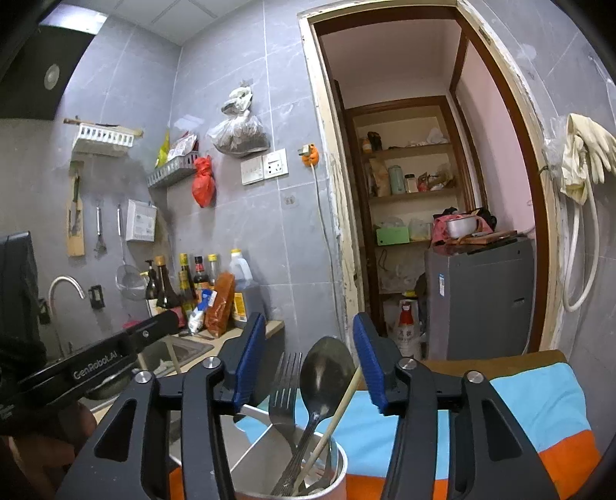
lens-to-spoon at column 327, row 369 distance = 4.9 inches.
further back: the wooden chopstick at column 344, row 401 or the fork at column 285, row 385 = The fork.
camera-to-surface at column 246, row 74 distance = 27.9 inches.
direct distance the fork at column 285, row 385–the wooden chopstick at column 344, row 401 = 1.8 inches.
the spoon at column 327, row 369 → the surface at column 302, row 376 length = 0.7 inches.
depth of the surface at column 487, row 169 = 45.0 inches.
